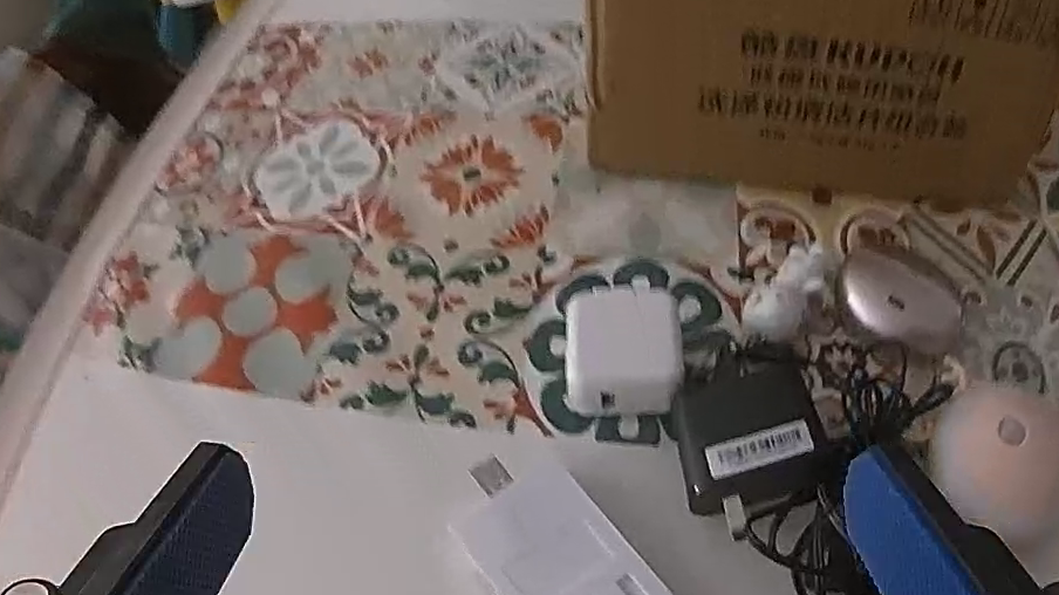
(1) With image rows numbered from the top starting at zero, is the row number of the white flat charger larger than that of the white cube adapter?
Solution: Yes.
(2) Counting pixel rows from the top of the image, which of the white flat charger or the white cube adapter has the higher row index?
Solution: The white flat charger.
